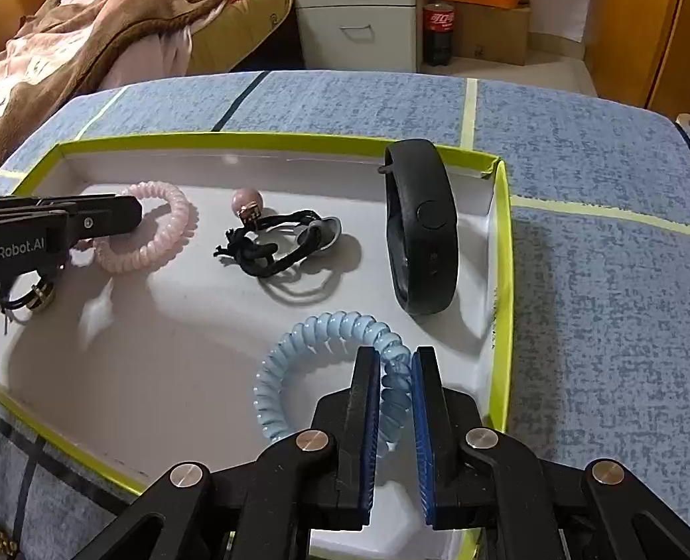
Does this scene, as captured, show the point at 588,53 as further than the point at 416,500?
Yes

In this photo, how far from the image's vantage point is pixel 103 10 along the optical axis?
645 mm

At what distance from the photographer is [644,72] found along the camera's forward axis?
65.6 centimetres

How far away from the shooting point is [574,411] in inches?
4.70

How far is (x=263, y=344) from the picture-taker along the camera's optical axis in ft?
0.49

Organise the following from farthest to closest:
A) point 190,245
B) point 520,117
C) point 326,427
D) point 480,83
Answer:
point 480,83 > point 520,117 > point 190,245 > point 326,427

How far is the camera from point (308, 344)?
0.467 feet

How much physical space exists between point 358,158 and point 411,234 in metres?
0.07

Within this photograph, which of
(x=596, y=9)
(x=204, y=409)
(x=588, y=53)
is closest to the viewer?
(x=204, y=409)

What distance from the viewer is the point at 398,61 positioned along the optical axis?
3.835 feet

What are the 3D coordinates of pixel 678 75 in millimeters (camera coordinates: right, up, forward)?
(709, 441, 577)

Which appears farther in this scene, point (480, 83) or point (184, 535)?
point (480, 83)

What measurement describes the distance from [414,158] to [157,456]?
5.36 inches

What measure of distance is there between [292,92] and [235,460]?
8.99 inches

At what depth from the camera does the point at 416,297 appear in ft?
0.42

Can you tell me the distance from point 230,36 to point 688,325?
3.598ft

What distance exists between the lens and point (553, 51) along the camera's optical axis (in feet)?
4.28

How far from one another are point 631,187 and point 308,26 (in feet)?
4.09

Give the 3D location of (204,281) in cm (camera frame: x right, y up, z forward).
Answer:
(-6.2, -0.1, 17.1)

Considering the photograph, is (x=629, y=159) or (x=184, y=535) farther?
(x=629, y=159)

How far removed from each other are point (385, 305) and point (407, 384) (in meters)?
0.04

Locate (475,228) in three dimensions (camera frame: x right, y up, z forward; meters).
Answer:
(0.056, 0.022, 0.169)

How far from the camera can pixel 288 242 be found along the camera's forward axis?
0.560 ft
